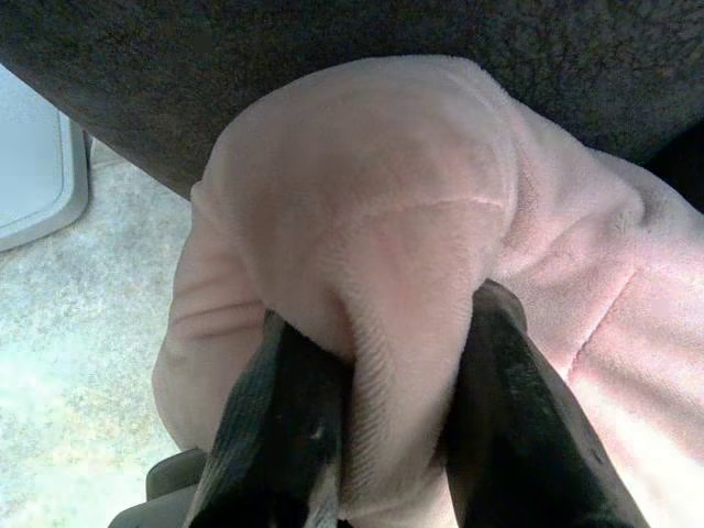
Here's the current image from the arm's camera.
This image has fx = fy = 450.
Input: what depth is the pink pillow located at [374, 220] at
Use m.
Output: about 0.058 meters
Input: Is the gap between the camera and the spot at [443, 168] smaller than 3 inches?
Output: yes
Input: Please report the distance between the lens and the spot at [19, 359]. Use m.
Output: about 0.333 meters
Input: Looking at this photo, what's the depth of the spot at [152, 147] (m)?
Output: about 0.146 meters
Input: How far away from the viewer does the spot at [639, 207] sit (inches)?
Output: about 4.1 inches
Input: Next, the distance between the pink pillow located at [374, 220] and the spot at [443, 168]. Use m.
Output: about 0.013 meters
